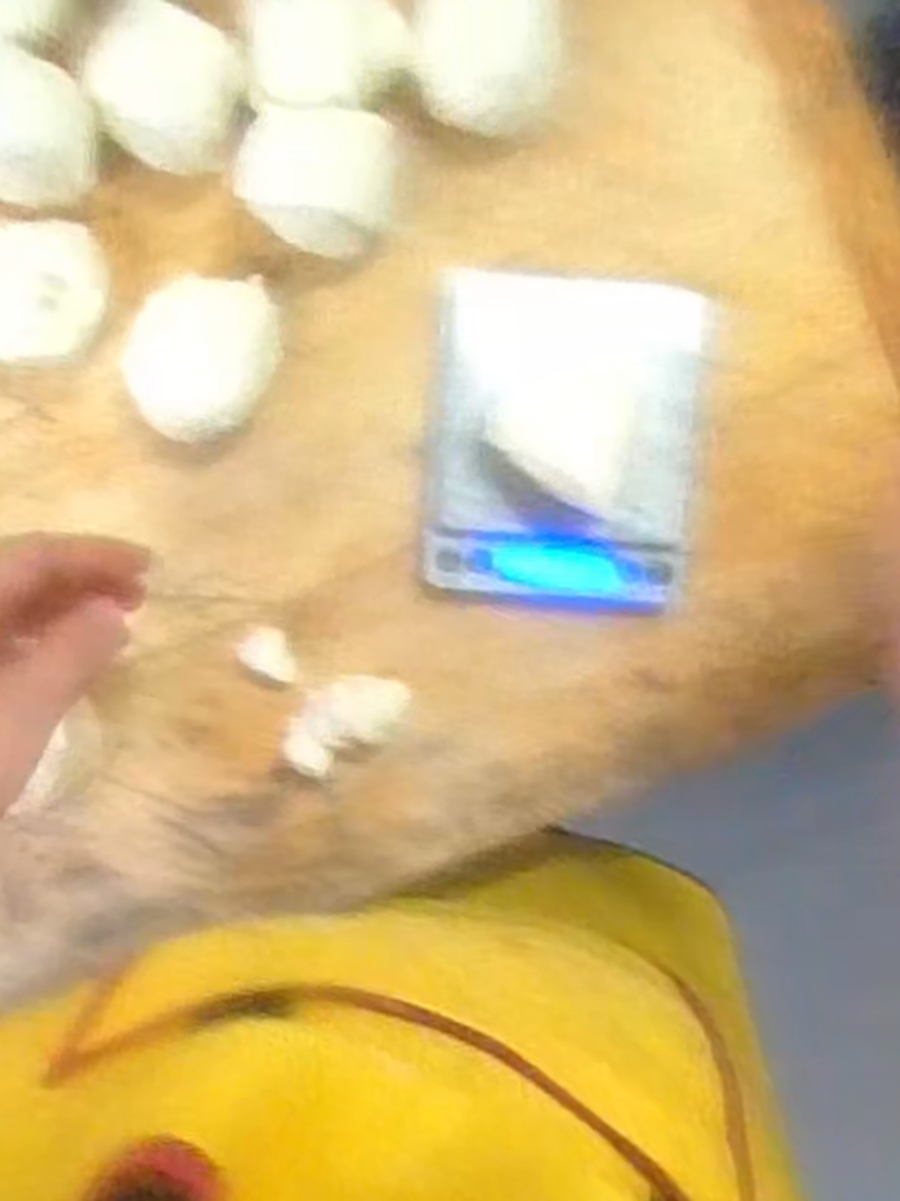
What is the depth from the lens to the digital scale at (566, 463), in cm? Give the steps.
Opposite edges: (562, 275), (562, 612)
True span parallel to the image plane ~ 13.6 cm
Span in pixels = 612 - 275 = 337 px
Focal length ~ 1220 px
Distance = focal length * true span / span in pixels = 1220 * 13.6 / 337 = 49.2 cm
